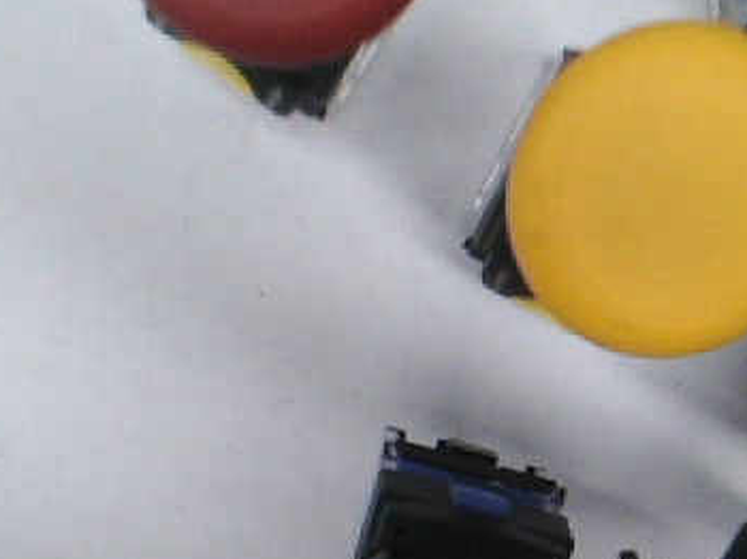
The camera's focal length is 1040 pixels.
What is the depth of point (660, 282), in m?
0.124
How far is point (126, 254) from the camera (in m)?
0.194
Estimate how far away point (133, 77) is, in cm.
18.7
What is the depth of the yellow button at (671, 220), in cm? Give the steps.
Actual span ≈ 3.8 cm
Endpoints: (671, 24), (671, 353)
Span in the image = 353 − 24 = 329 px
Depth = focal length × actual span ÷ span in the image = 1040 × 3.8 ÷ 329 = 12.0 cm
